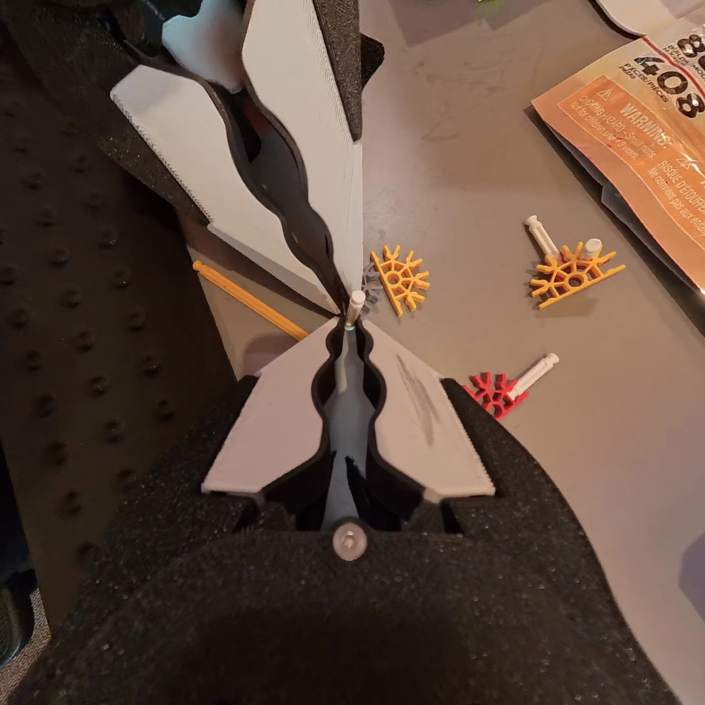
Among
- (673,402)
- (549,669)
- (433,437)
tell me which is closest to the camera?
(549,669)

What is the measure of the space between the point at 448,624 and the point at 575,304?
0.171 meters

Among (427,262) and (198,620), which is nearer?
(198,620)

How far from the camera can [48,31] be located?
0.256 ft

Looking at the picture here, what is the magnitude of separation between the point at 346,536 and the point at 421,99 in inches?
9.00

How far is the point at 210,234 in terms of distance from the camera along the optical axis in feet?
0.536

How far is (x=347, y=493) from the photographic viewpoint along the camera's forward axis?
14.3 centimetres

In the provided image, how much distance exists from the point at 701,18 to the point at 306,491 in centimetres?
34.9

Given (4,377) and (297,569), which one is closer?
(297,569)

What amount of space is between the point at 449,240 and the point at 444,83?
10.3 centimetres

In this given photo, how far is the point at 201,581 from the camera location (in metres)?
0.046

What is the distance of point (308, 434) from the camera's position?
7.6 cm

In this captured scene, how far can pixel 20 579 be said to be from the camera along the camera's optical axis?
234 millimetres

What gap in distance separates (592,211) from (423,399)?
0.170 m

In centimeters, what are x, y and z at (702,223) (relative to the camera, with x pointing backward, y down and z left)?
(-15.0, -6.5, -17.7)

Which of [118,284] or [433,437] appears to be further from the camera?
[118,284]

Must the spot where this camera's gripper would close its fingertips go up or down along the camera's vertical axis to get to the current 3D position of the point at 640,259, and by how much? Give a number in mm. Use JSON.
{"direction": "up", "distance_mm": 37}

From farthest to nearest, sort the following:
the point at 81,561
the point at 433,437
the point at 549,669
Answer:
the point at 81,561 > the point at 433,437 > the point at 549,669

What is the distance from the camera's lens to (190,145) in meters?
0.095

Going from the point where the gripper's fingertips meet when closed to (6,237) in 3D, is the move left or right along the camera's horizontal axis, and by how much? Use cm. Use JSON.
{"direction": "left", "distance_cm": 16.4}

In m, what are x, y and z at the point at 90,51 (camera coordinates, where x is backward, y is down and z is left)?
(-0.081, -0.082, 0.072)

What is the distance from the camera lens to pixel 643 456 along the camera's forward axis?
14.8 cm

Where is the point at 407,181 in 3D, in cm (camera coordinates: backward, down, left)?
(-17.0, -9.9, -3.2)

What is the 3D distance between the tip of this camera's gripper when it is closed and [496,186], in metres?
0.117

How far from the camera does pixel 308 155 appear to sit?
10.1cm

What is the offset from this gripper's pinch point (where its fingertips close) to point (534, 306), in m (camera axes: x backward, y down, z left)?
(-0.007, -0.010, -0.098)

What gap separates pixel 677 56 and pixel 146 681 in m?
0.338
